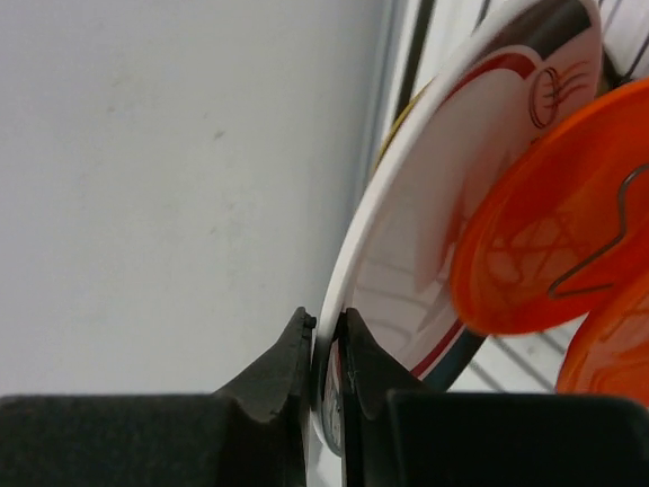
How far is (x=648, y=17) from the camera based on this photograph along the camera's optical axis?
226 millimetres

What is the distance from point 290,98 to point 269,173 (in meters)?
0.074

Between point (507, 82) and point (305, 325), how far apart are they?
0.347 feet

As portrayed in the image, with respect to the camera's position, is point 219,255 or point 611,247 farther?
point 219,255

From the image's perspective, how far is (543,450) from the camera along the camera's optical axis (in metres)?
0.031

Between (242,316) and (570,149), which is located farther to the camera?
(242,316)

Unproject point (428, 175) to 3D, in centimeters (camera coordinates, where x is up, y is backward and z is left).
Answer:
(2.4, -15.3, -3.6)

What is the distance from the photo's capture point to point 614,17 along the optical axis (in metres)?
0.238

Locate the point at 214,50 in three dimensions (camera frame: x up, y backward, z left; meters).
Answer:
(0.149, -0.343, 0.085)

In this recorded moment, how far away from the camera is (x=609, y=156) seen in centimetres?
17.5

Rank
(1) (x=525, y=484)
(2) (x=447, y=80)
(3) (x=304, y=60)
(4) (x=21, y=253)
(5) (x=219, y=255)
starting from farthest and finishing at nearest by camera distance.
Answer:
1. (5) (x=219, y=255)
2. (3) (x=304, y=60)
3. (4) (x=21, y=253)
4. (2) (x=447, y=80)
5. (1) (x=525, y=484)

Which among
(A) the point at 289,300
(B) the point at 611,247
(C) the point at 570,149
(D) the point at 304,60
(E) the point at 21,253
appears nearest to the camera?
(C) the point at 570,149

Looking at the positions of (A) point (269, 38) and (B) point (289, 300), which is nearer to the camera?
(A) point (269, 38)

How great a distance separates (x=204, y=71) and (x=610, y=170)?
0.950ft

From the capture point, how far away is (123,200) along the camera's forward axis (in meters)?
0.367

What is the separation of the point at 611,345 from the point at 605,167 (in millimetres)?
73

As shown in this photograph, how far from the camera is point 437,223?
0.172 meters

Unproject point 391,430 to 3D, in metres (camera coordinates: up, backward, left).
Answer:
(-0.015, -0.035, -0.005)

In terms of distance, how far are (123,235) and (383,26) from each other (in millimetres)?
290

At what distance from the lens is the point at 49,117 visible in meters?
0.305

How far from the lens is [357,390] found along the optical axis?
0.080 meters

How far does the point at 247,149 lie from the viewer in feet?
1.336

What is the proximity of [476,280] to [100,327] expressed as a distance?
36.4 cm
